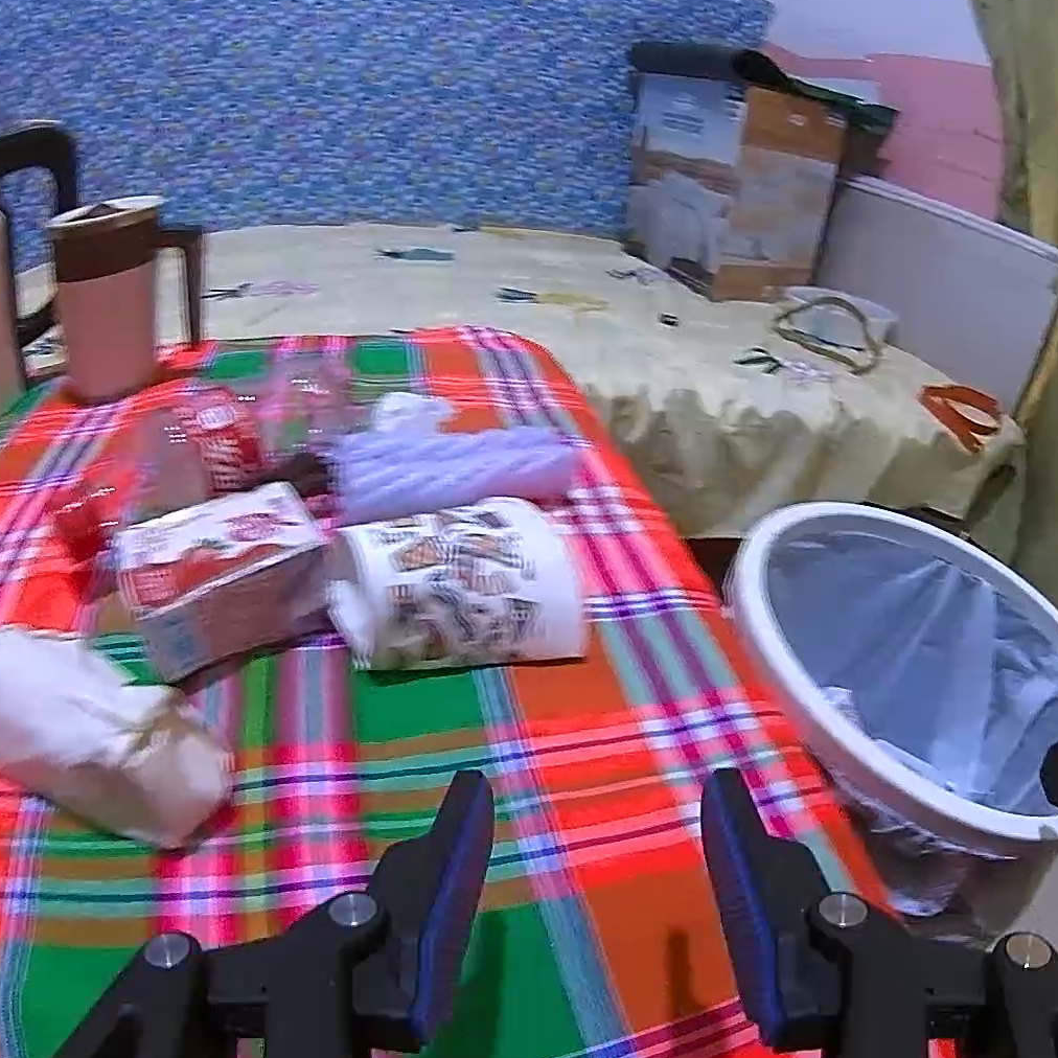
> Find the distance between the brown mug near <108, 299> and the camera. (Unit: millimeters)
Approx. 285 millimeters
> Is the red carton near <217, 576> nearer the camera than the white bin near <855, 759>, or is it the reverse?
The red carton
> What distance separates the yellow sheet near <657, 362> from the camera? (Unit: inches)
Approx. 28.9 inches
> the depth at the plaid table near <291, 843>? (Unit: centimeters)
Approx. 15.6 centimeters
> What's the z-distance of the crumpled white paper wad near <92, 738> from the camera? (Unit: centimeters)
Approx. 12.4 centimeters
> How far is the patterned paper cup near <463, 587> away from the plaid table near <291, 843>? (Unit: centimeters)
Approx. 9.8 centimeters
